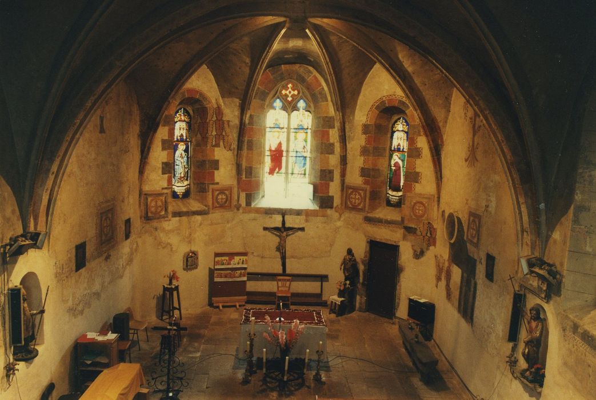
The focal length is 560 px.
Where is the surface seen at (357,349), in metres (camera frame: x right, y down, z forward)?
(1.24, 3.11, 11.61)

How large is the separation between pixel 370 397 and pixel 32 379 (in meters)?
5.44

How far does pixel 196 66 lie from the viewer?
11547 millimetres

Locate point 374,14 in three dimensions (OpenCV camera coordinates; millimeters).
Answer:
(1212, -2934, 8820)

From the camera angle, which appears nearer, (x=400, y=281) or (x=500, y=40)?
(x=500, y=40)

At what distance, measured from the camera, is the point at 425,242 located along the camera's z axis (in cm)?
1244

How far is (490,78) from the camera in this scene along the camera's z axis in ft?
27.8

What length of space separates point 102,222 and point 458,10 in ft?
22.9

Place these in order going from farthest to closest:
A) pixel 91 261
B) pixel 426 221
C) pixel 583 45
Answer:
pixel 426 221 → pixel 91 261 → pixel 583 45

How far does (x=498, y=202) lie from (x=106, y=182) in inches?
270

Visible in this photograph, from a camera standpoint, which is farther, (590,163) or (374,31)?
(374,31)

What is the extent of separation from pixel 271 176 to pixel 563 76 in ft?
28.8

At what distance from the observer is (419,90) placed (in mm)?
11539

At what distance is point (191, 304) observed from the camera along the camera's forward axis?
44.3ft

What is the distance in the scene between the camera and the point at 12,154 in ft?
24.1

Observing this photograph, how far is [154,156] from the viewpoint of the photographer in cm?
1233

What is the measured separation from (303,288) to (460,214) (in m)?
5.12

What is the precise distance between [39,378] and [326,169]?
327 inches

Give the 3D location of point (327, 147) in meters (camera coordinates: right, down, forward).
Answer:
(0.74, -1.34, 14.12)

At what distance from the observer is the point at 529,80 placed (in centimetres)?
739

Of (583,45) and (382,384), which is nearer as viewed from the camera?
(583,45)

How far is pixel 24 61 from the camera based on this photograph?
23.6 ft

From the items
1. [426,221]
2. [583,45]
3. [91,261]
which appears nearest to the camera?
[583,45]
